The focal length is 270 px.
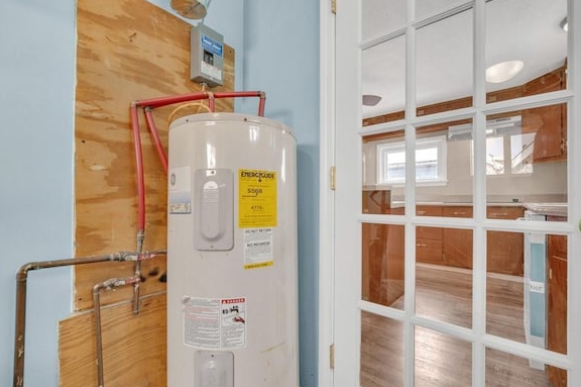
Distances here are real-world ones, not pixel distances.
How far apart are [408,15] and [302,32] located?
20.7 inches

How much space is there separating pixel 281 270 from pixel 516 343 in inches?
30.9

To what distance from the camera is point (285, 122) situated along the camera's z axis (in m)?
1.43

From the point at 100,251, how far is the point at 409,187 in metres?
1.21

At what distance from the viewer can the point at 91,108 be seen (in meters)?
1.04

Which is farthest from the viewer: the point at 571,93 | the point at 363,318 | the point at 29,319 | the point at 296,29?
the point at 296,29

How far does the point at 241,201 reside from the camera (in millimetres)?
911

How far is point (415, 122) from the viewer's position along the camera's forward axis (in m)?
1.04

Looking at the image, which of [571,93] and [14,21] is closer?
[571,93]

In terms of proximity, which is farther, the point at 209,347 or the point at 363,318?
the point at 363,318

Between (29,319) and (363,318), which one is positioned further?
(363,318)

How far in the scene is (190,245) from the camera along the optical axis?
36.4 inches

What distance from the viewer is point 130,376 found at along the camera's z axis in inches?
43.2

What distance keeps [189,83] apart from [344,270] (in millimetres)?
1176

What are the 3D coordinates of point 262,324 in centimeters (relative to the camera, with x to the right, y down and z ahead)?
(-10, 46, 94)

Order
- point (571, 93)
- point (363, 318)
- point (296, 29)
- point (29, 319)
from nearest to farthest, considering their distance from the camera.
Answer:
1. point (571, 93)
2. point (29, 319)
3. point (363, 318)
4. point (296, 29)

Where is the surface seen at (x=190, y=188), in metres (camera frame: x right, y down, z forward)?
(-0.34, -0.02, 0.92)

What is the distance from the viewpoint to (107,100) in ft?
3.55

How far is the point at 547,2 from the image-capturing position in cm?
82

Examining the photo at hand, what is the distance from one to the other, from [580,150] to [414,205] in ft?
1.55

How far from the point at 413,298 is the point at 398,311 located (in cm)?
8

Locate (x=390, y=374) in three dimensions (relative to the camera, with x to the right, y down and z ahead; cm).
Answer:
(42, 76, 109)

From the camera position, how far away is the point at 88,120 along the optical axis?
1.03m
